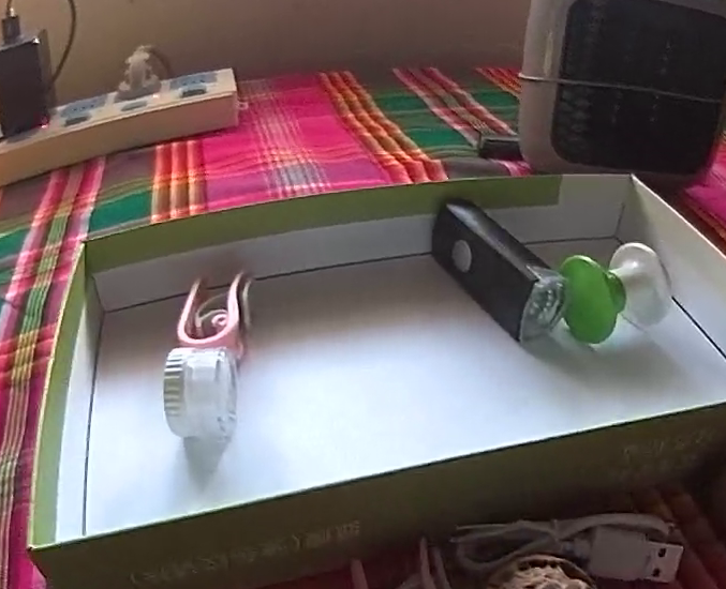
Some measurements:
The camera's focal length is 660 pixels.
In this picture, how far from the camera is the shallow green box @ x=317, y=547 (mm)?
The camera is 152 millimetres from the shallow green box @ x=317, y=547.
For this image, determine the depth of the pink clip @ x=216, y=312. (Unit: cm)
Depth: 24 centimetres.
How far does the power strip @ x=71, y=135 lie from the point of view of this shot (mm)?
Close to 409 millimetres.
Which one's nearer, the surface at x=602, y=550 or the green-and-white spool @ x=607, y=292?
I'd say the surface at x=602, y=550.
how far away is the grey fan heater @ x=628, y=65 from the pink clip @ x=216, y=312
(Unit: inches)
Around 9 inches, point to point.
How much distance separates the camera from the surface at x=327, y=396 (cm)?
About 22 centimetres.
